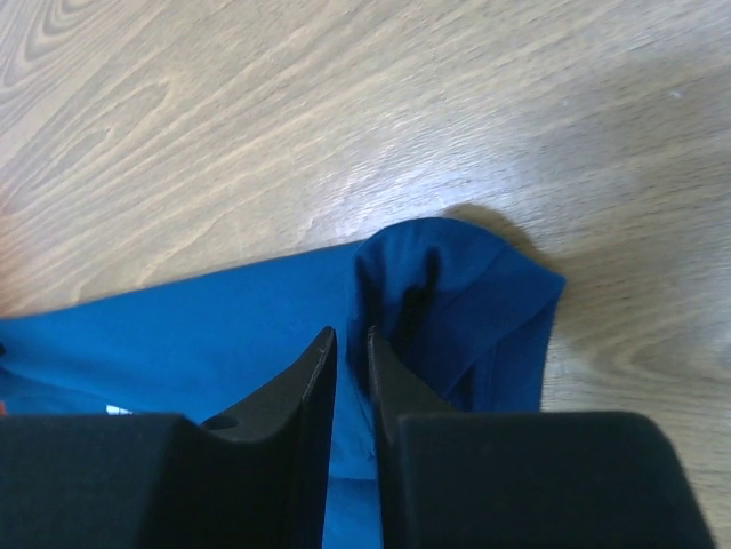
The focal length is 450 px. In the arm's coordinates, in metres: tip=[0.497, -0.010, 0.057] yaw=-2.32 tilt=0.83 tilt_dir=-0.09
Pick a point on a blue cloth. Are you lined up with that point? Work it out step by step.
Blue cloth: pixel (463, 305)
Going straight down, the gripper lands at: (373, 323)
Gap right in the image ≈ 0.027 m
Gap up in the image ≈ 0.008 m
Image right, in the arm's axes = (cos(yaw), sin(yaw)) = (cos(-2.32), sin(-2.32)) = (-0.681, -0.732)
Image up, in the arm's axes = (-sin(yaw), cos(yaw)) = (0.732, -0.681)
Move = gap right × image right + gap up × image up = 0.027 × (-0.681, -0.732) + 0.008 × (0.732, -0.681) = (-0.013, -0.025) m
Target = tip + move = (0.497, -0.010) + (-0.013, -0.025) = (0.484, -0.035) m
Length of the move = √((-0.013)² + (-0.025)²) = 0.028 m
Lined up (within 0.02 m)? 0.028 ≥ 0.02, so no
